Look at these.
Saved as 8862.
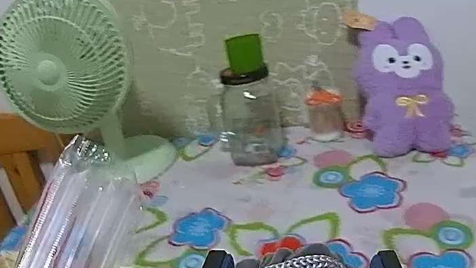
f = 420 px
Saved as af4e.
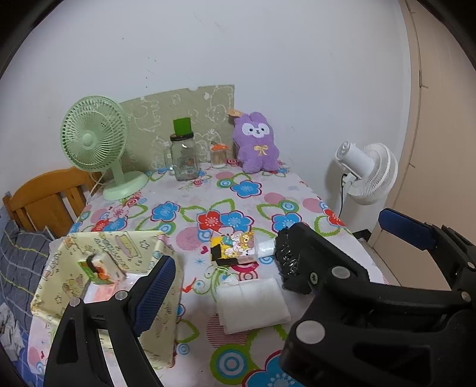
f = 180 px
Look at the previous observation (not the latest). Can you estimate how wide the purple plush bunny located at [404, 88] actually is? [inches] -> 5.3 inches
